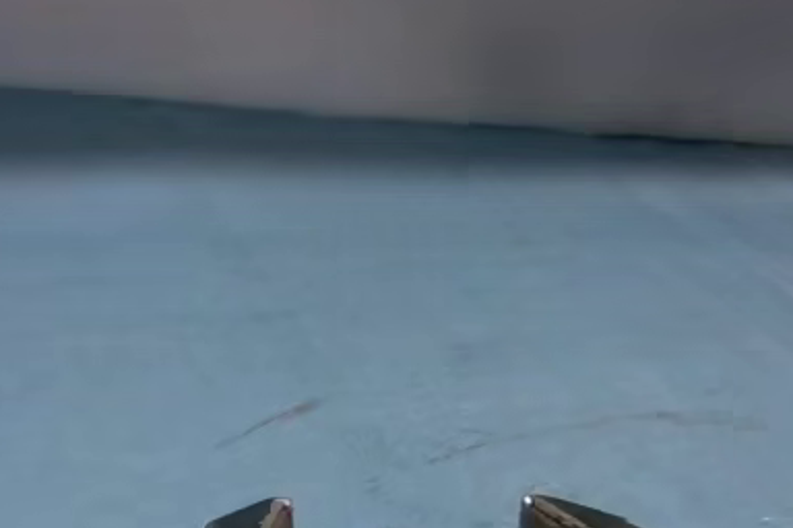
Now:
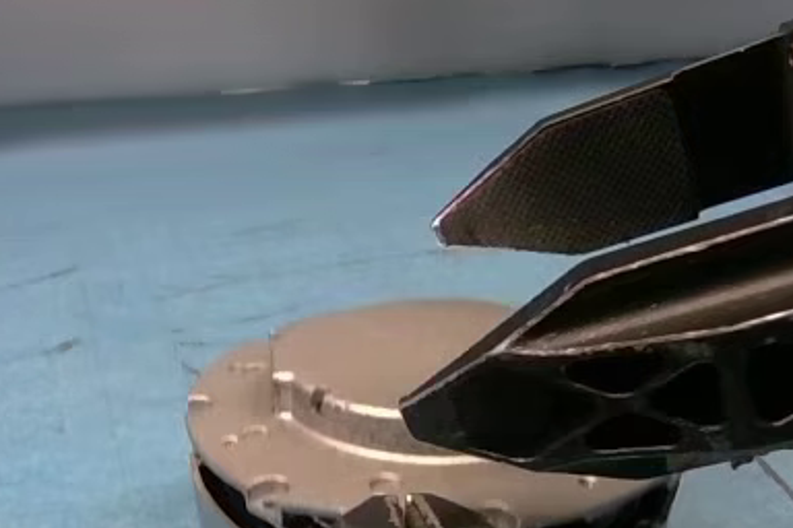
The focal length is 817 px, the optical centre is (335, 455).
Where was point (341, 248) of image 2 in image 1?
[569, 398]
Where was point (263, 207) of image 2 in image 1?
[455, 317]
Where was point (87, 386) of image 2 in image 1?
out of view
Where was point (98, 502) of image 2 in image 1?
out of view
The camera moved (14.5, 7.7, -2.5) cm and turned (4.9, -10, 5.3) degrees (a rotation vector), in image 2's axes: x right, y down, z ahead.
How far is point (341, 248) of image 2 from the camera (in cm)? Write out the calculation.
In image 1: (569, 398)
Lens distortion: small
Without the rotation = (569, 398) rotated by (-4.9, 10, -5.3) degrees = (728, 437)
Disparity in x = 728 − 341 = 387 px
Pixels from centre = 728 − 335 = 393 px
Depth = (focal length × move right − pixels from centre × move ahead) ÷ disparity = (817 × 14.5 − 393 × (-2.5)) ÷ 387 = (11846.5 − (-982.5)) ÷ 387 = 12829 ÷ 387 = 33.1 cm
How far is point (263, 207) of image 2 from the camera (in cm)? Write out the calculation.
In image 1: (455, 317)
Lens distortion: small
Without the rotation = (455, 317) rotated by (-4.9, 10, -5.3) degrees = (593, 366)
Disparity in x = 593 − 263 = 330 px
Pixels from centre = 593 − 335 = 258 px
Depth = (focal length × move right − pixels from centre × move ahead) ÷ disparity = (817 × 14.5 − 258 × (-2.5)) ÷ 330 = (11846.5 − (-645)) ÷ 330 = 12491.5 ÷ 330 = 37.9 cm
